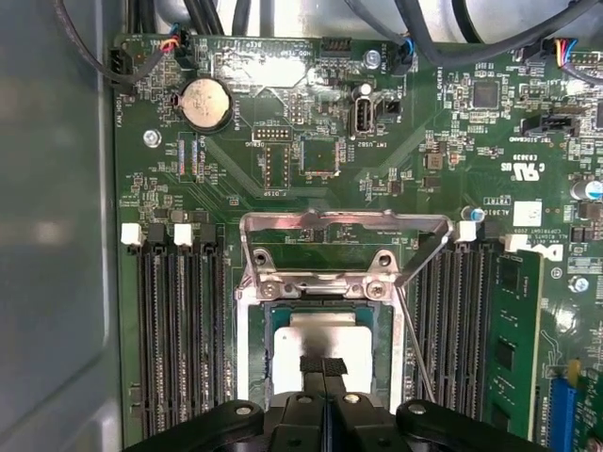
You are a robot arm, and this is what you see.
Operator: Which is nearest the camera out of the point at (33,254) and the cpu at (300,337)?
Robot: point at (33,254)
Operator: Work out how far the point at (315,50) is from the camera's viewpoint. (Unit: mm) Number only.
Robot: 162
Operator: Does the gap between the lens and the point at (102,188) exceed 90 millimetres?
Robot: yes
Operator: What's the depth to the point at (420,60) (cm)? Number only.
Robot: 16.4
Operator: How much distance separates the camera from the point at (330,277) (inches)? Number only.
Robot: 6.5
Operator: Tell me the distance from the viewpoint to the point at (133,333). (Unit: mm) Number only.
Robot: 166
